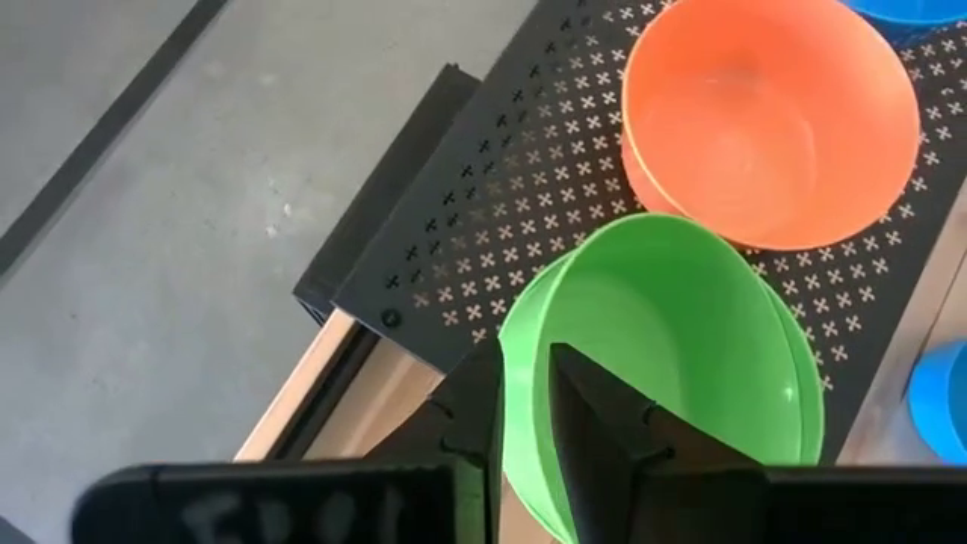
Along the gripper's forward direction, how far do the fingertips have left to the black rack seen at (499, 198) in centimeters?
14.0

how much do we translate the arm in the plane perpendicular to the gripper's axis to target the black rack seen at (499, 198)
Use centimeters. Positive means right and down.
-0.5, -1.0

